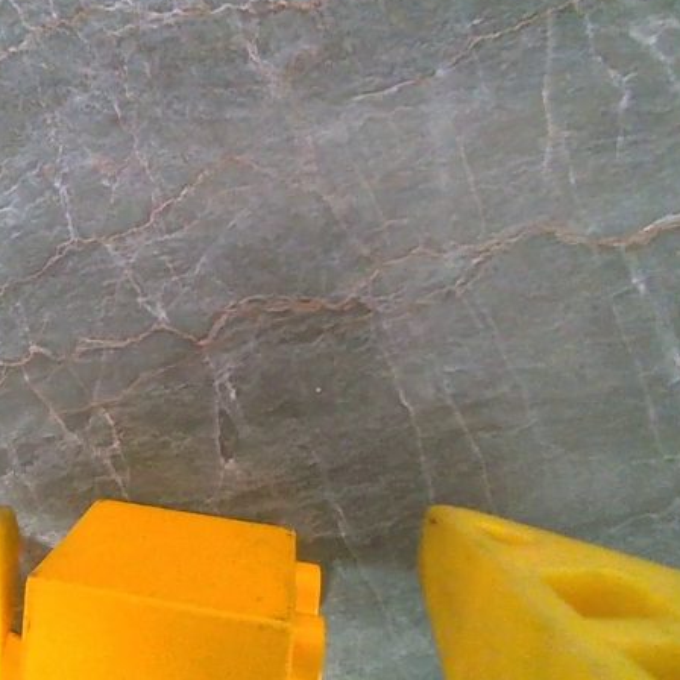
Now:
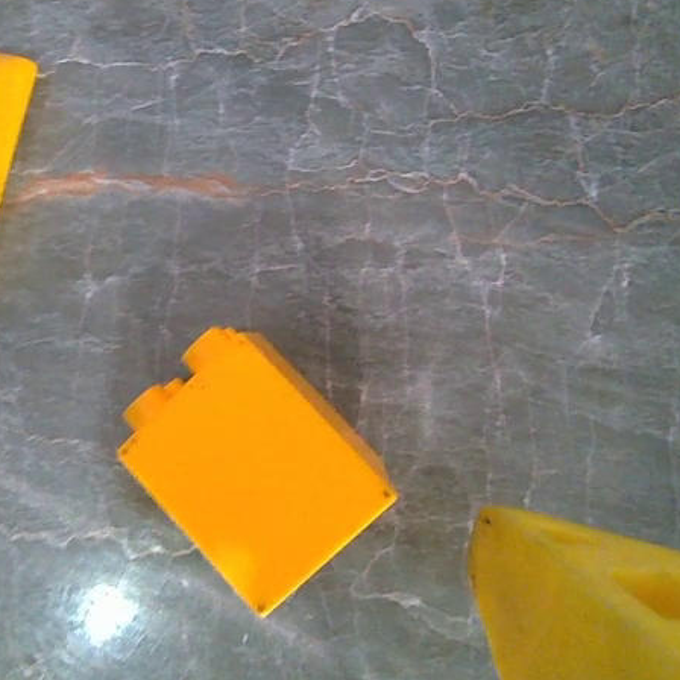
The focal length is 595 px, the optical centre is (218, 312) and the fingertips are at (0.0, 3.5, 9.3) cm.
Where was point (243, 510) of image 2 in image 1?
out of view
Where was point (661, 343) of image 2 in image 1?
[292, 442]
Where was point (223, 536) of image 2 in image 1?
out of view
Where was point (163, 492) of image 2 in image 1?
out of view
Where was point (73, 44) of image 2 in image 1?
out of view
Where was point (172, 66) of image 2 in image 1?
out of view
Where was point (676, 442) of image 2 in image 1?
[349, 535]
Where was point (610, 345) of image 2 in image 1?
[247, 463]
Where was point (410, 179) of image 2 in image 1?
out of view
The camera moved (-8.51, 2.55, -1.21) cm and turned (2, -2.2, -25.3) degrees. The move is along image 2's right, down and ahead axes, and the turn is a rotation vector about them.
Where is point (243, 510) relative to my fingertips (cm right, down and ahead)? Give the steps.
Match in image 1: out of view, so can't triangulate
Depth ≈ 10.2 cm
Right of the camera = (x - centre x) × depth / focal length = (243 - 218) × 10.2 / 595 = 0.4 cm
Down from the camera = (y - centre y) × depth / focal length = (510 - 312) × 10.2 / 595 = 3.4 cm
Offset = (right, down, depth) - fingertips = (0.4, 3.4, 10.2) - (0.0, 3.5, 9.3) = (0.4, -0.1, 0.9) cm
Between the fingers? maybe
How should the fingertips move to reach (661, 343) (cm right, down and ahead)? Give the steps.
Match in image 1: (292, 442)
Lens distortion: small
Corrected for the turn = (292, 442) rotated by (-2, 2.2, 25.3) degrees = (247, 488)
Disparity in x = 247 - 661 = -414 px
Pixels from centre = 247 - 218 = 29 px
Depth = (focal length × move right - pixels from centre × move ahead) / disparity = (595 × (-8.51) - 29 × (-1.21)) / (-414) = (-5063.45 - (-35.09)) / (-414) = -5028.36 / (-414) = 12.1 cm
Right of the camera = (x - centre x) × depth / focal length = (661 - 218) × 12.1 / 595 = 9.0 cm
Down from the camera = (y - centre y) × depth / focal length = (343 - 312) × 12.1 / 595 = 0.6 cm
Offset = (right, down, depth) - fingertips = (9.0, 0.6, 12.1) - (0.0, 3.5, 9.3) = (9.0, -2.9, 2.8) cm
Between the fingers? no
